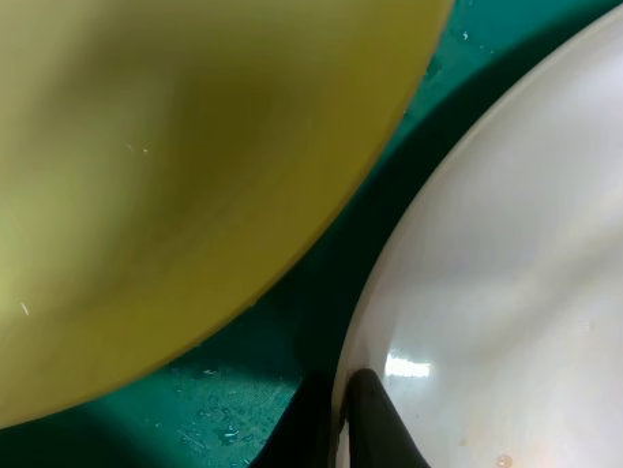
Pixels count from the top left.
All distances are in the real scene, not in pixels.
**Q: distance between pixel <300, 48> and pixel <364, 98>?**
Straight line: 1.4 cm.

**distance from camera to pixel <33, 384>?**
Its depth is about 8.5 cm.

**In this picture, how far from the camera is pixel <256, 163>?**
Depth: 8.1 cm.

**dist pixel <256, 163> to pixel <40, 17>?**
Straight line: 4.3 cm.

